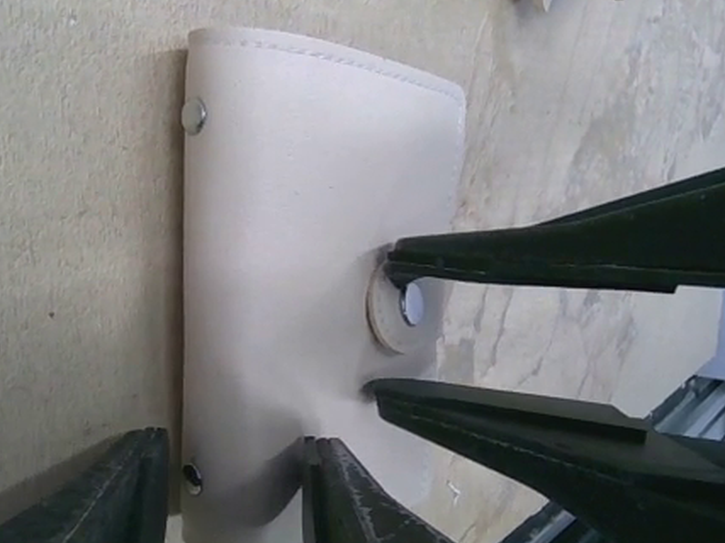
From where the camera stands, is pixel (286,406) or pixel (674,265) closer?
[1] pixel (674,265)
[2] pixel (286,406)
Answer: [1] pixel (674,265)
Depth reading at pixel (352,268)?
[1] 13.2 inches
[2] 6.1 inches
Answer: [2] 6.1 inches
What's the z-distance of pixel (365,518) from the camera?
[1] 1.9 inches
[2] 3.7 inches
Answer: [2] 3.7 inches
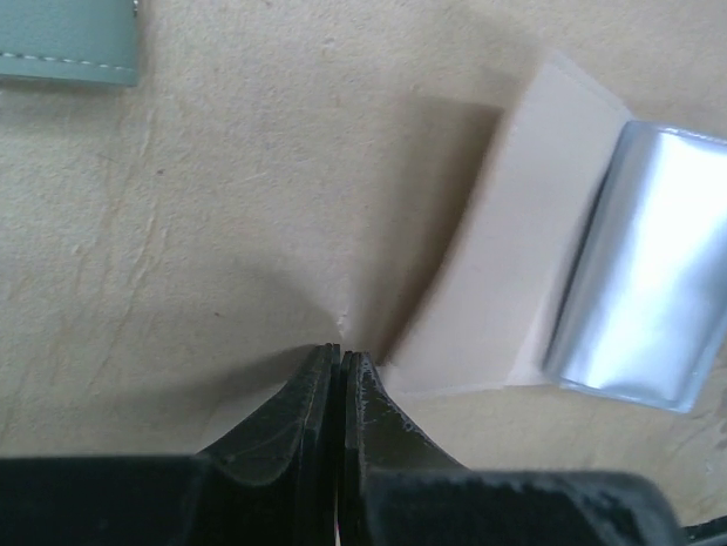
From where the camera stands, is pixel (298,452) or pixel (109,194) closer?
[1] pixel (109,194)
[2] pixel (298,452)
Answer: [2] pixel (298,452)
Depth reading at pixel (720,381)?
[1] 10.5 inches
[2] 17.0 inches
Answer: [1] 10.5 inches
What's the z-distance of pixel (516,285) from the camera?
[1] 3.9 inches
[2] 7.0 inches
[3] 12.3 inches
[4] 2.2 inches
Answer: [2] 7.0 inches
